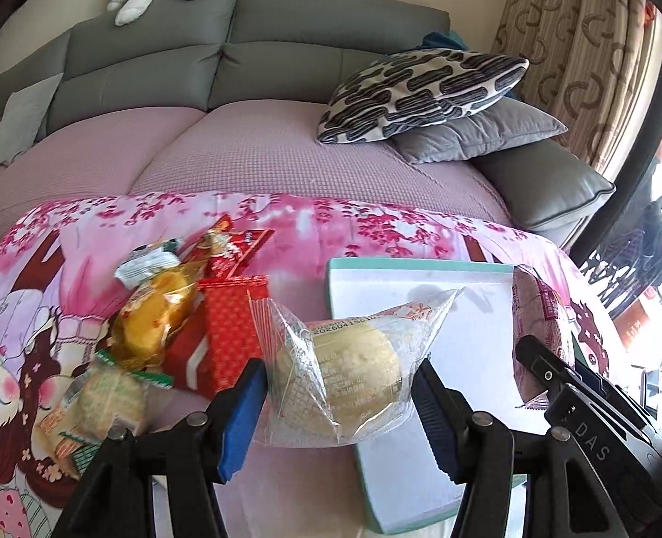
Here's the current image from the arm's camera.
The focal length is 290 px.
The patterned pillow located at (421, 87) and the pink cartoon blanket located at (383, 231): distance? 29.8 cm
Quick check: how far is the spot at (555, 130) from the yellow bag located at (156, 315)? 75.4 cm
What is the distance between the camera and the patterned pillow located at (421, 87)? 41.1 cm
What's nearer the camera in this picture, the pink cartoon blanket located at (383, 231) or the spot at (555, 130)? the pink cartoon blanket located at (383, 231)
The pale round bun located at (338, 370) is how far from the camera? 10.2 cm
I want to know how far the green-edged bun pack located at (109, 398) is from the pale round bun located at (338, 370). 15.3 cm
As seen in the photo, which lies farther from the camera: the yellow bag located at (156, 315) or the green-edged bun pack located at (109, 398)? the yellow bag
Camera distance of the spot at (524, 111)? 44.4 cm
